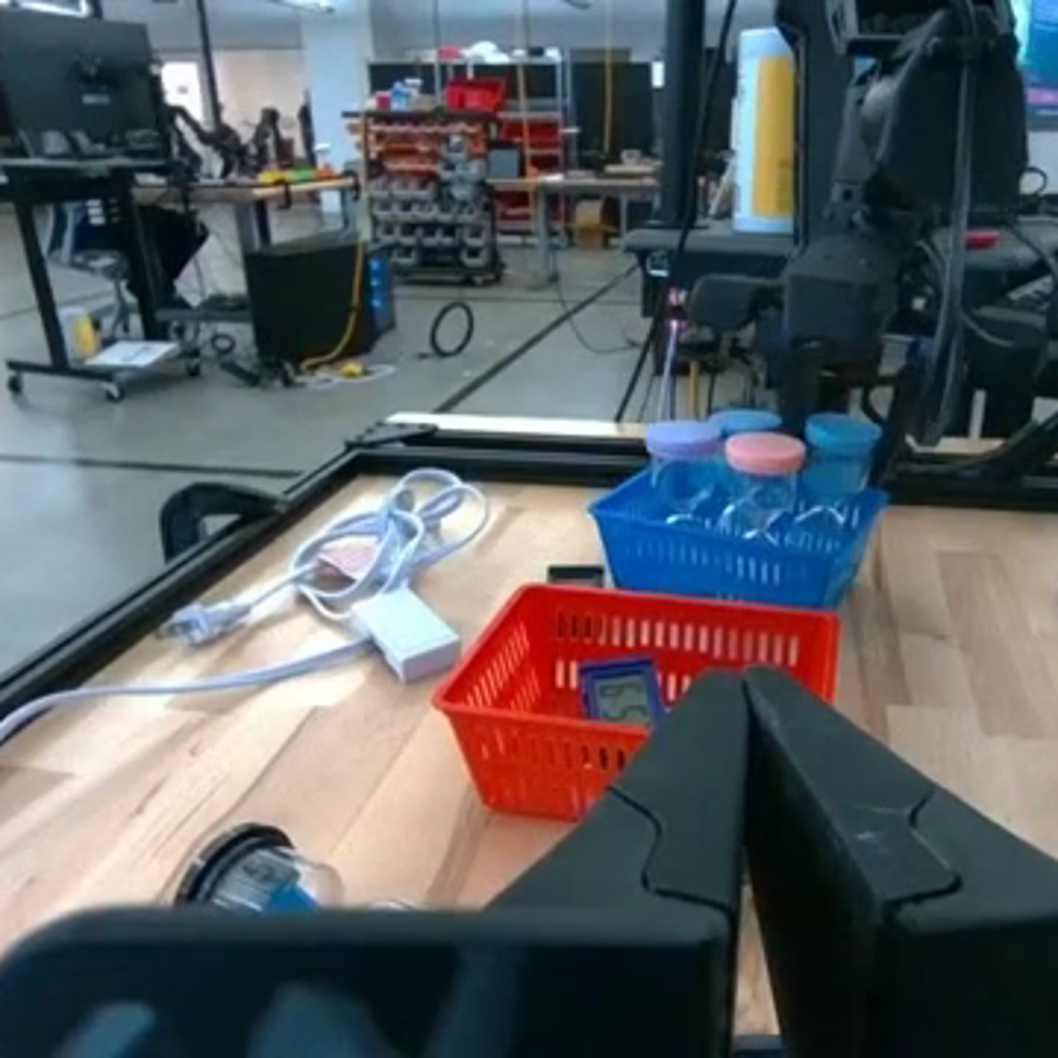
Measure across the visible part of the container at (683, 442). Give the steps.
Physical span ~ 5.8 cm
Edge pixels: (680, 420), (687, 520)
Apparent span = sqrt((687 - 680)**2 + (520 - 420)**2) = 100 px
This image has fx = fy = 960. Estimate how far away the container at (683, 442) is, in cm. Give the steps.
Depth = focal length * physical span / apparent span = 960 * 5.8 / 100 = 55.7 cm
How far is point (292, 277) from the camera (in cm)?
419.6
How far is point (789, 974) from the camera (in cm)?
8.2
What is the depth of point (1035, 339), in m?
0.467
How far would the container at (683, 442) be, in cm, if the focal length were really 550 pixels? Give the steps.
Depth = focal length * physical span / apparent span = 550 * 5.8 / 100 = 31.9 cm
